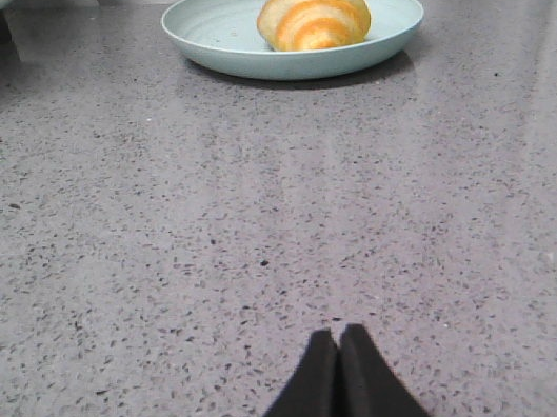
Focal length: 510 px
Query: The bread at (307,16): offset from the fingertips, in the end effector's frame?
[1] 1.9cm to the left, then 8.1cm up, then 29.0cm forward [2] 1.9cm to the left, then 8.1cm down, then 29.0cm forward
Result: [1] 1.9cm to the left, then 8.1cm up, then 29.0cm forward
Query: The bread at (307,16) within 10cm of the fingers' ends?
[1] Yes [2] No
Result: [2] No
